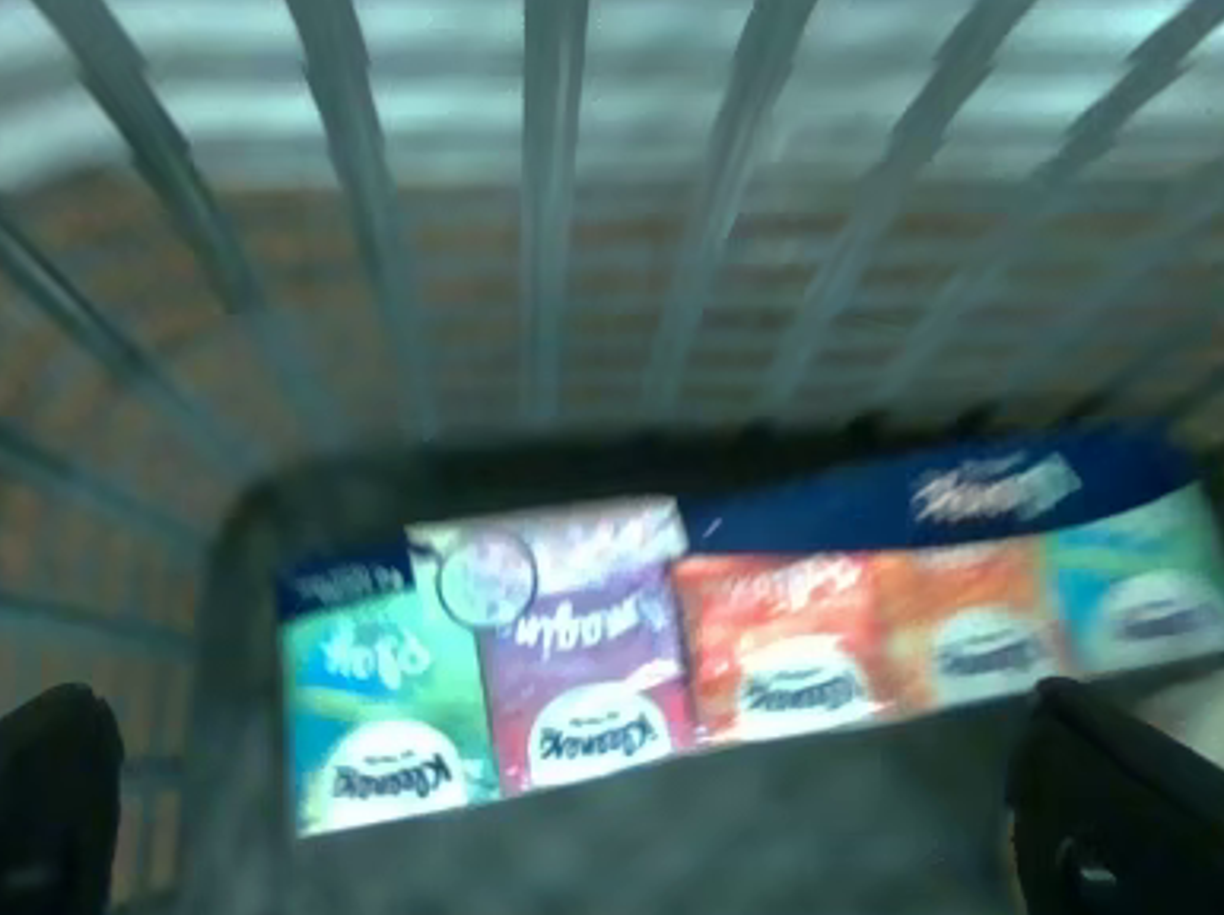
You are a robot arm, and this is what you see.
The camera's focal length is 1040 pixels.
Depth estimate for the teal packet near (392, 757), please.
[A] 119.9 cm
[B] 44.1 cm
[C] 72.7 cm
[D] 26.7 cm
D
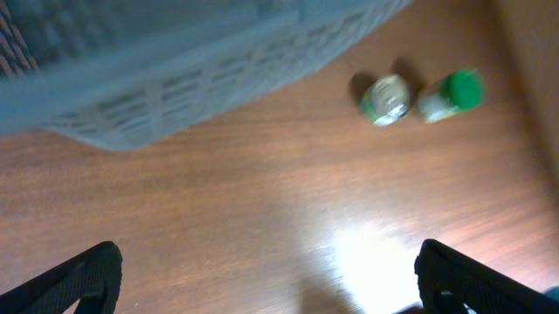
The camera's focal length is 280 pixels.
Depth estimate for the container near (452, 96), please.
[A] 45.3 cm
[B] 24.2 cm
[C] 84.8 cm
A
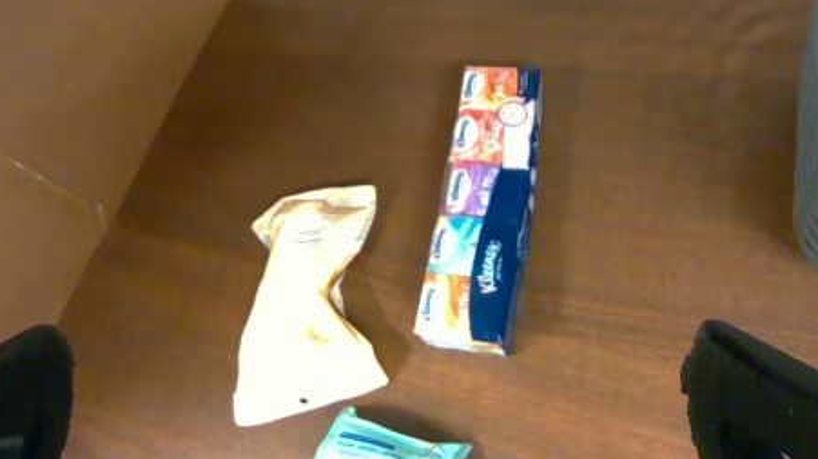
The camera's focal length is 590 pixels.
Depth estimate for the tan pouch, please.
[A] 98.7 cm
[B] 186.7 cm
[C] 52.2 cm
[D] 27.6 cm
C
